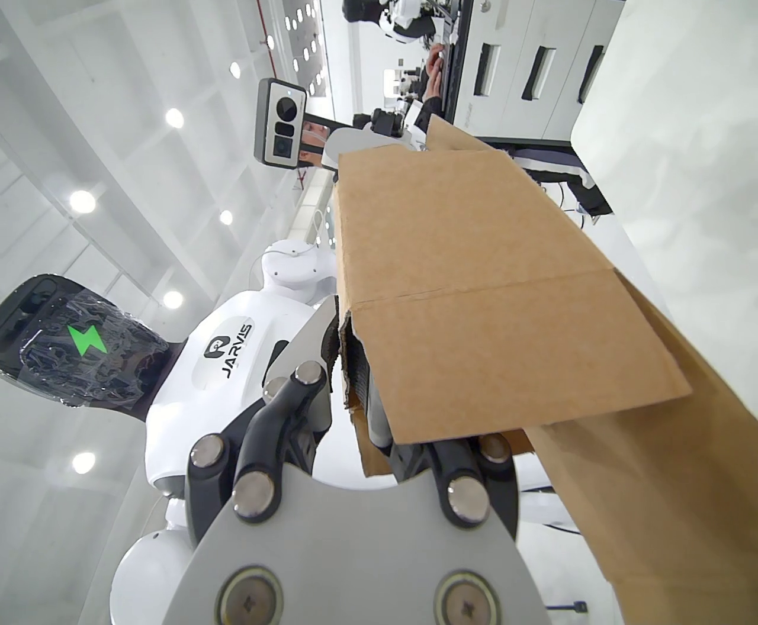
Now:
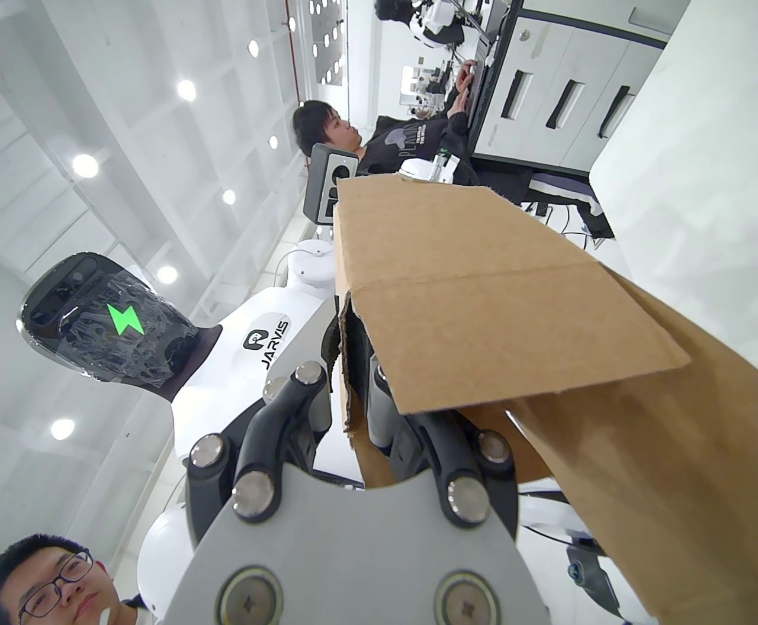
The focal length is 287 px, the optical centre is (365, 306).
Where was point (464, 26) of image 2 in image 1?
[434, 17]
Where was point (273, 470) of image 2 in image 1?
on the gripper
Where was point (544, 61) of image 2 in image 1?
[510, 30]
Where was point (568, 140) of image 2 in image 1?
[547, 110]
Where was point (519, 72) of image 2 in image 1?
[485, 45]
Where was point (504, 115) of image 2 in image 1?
[477, 92]
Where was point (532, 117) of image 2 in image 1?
[506, 91]
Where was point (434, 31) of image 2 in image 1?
[404, 25]
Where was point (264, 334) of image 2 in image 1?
[225, 340]
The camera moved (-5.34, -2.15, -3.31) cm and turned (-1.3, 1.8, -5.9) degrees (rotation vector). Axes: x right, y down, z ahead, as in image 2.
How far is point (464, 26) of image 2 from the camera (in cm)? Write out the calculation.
In image 1: (434, 17)
Lens distortion: too large to triangulate
Depth by eye ≈ 150.0 cm
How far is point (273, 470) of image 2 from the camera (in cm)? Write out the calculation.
In image 1: it moves with the camera, so can't triangulate
Depth by eye ≈ 6.2 cm
